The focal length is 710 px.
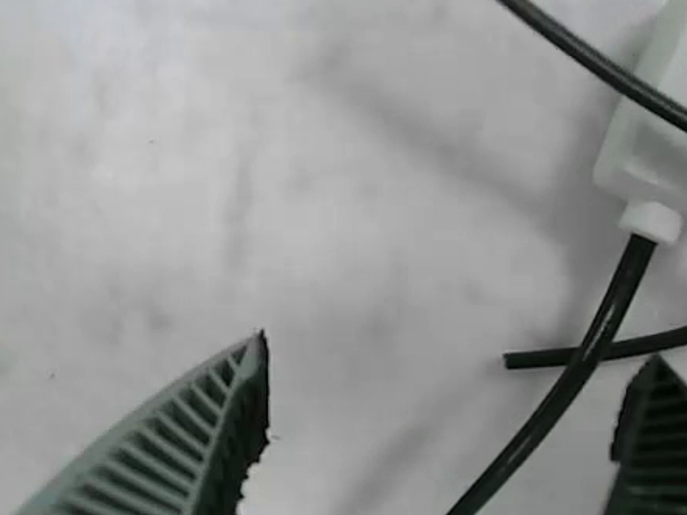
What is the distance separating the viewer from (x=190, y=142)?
0.496 ft

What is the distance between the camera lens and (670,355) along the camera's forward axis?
0.490ft

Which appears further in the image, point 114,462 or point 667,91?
point 667,91

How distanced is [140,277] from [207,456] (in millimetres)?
65

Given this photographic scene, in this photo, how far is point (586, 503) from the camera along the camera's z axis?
15.0cm

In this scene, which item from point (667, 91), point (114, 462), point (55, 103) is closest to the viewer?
point (114, 462)

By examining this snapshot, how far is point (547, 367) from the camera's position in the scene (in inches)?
5.90

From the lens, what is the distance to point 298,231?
0.151 meters

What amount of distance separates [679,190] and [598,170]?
1.5cm

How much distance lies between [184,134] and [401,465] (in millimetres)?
84

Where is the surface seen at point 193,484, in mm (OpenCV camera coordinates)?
(-19, 30, 93)

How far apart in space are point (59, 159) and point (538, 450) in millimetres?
119

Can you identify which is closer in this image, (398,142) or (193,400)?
(193,400)

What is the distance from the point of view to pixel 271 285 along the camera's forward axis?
0.151 metres

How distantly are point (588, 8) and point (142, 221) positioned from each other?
103 mm

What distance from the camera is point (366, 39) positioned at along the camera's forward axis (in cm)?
14.9

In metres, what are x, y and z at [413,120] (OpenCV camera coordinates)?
(0.015, -0.029, 0.149)

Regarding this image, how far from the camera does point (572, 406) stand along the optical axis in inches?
5.90

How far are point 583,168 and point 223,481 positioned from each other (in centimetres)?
9.5

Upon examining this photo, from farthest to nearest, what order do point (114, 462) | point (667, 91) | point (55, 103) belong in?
point (55, 103) → point (667, 91) → point (114, 462)

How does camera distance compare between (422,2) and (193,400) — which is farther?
(422,2)

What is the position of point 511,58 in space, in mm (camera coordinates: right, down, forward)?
(35, -41, 148)

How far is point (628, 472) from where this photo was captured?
101 mm
